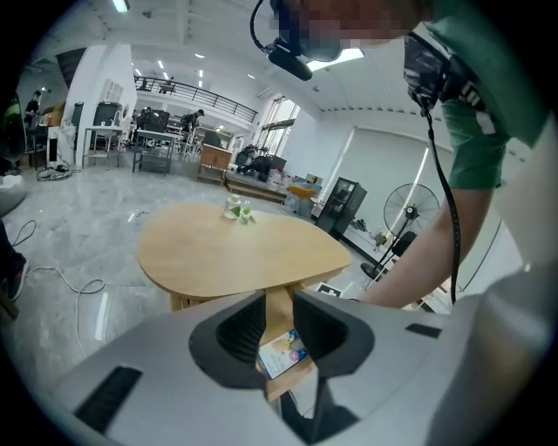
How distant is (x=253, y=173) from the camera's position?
4181 millimetres

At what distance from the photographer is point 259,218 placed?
683 millimetres

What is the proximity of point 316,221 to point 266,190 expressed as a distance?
1622mm

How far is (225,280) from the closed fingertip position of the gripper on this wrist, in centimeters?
22.8

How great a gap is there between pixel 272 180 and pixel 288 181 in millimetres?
463

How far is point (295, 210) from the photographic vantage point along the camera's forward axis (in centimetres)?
312.2

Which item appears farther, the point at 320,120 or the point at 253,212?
the point at 320,120

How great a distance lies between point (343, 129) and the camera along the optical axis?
8.825 ft

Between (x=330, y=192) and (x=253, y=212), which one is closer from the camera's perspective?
(x=253, y=212)

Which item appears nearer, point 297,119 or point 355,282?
point 355,282

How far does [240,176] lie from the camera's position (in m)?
3.526

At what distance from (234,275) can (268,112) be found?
8.447m

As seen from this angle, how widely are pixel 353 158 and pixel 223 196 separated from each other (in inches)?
119.71

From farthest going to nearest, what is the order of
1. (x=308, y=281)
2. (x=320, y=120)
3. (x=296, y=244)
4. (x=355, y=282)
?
1. (x=320, y=120)
2. (x=355, y=282)
3. (x=296, y=244)
4. (x=308, y=281)

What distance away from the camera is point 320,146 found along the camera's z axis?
10.793ft

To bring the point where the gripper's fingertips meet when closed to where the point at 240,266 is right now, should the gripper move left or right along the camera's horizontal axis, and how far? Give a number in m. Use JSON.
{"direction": "left", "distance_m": 0.106}

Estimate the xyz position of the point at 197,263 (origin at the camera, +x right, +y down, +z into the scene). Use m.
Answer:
(-0.193, 0.097, 0.286)

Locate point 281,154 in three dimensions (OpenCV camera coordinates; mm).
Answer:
(177, -2671, 4723)

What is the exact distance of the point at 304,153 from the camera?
374.2cm

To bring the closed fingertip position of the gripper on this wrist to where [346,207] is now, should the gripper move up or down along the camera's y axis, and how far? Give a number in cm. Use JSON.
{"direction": "up", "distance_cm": 30.5}

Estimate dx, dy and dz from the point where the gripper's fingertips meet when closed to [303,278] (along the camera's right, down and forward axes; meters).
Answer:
(0.078, 0.119, 0.282)

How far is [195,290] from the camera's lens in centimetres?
22.7

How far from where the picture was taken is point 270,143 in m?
5.704

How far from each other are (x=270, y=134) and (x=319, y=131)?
3370 mm

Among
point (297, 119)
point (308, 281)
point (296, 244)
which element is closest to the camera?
point (308, 281)

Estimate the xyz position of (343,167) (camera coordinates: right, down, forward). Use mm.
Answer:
(1660, -1403, 2936)

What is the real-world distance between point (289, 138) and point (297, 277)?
5152 millimetres
